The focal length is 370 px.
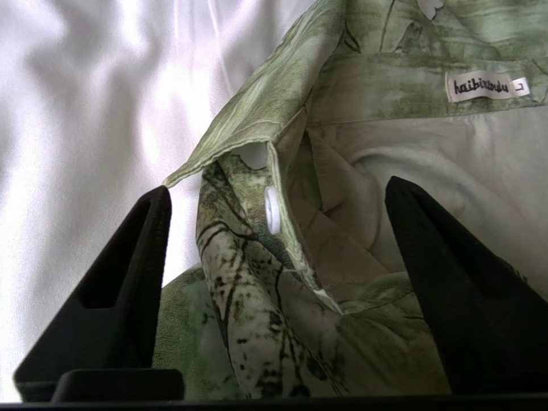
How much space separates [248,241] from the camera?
10.0 cm

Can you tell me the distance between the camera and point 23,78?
15.2 centimetres

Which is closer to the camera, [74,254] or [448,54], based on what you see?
[74,254]

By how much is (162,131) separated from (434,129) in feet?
0.429

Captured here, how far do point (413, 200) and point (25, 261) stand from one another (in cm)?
13.8

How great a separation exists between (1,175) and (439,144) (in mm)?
194

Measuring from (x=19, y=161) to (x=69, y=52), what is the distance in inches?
2.08

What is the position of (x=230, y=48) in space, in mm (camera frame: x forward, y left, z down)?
(169, 21, -71)

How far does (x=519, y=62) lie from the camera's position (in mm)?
243

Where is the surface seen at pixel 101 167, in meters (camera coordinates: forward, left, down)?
(0.155, 0.075, -0.016)

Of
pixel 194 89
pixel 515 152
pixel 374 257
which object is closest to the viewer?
pixel 374 257

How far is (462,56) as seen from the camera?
215mm

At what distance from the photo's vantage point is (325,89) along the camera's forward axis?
0.167 m

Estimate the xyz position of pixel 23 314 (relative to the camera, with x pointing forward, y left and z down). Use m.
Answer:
(0.129, 0.093, 0.040)

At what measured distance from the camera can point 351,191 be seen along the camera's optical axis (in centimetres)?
15.1

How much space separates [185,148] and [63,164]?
5.2cm

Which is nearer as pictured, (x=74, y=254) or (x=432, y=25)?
(x=74, y=254)

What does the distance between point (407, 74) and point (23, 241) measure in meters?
0.189

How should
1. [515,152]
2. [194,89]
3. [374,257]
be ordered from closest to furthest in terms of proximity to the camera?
1. [374,257]
2. [194,89]
3. [515,152]

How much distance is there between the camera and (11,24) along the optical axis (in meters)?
0.146

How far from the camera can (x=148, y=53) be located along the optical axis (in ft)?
0.530

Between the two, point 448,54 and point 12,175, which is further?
point 448,54

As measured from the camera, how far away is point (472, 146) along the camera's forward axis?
0.200 m
